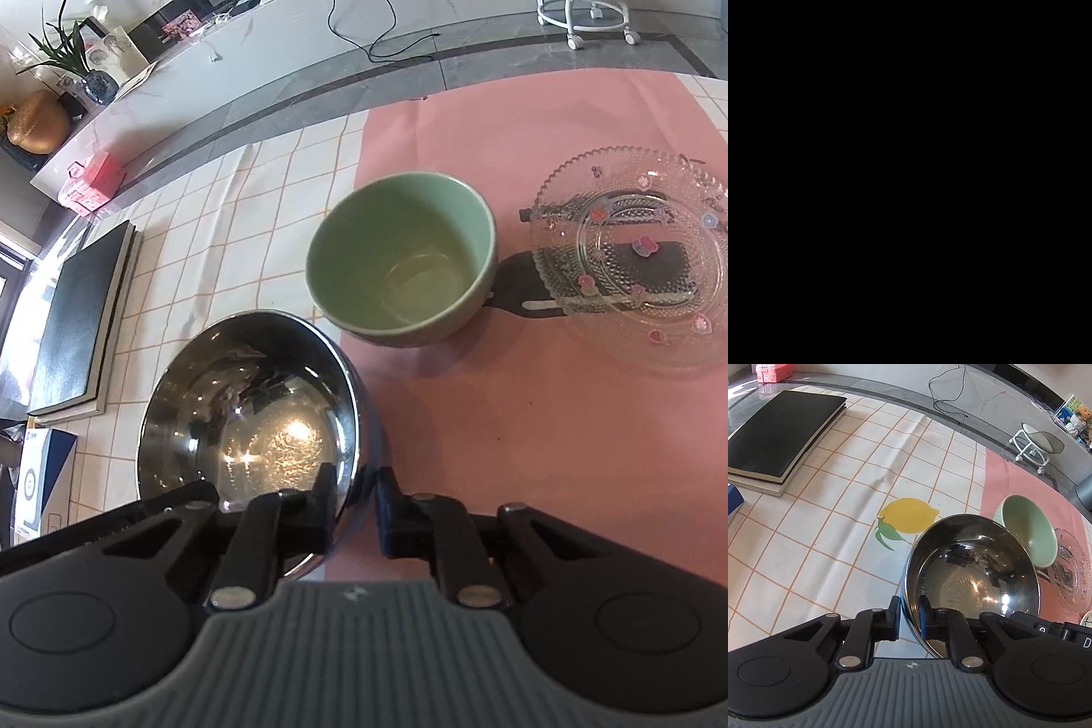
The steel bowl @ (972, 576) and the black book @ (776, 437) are 29.3 cm apart.
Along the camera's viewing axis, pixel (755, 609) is 15.3 cm out.
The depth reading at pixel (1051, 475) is 117.9 cm.
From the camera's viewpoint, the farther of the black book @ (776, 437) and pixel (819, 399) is pixel (819, 399).
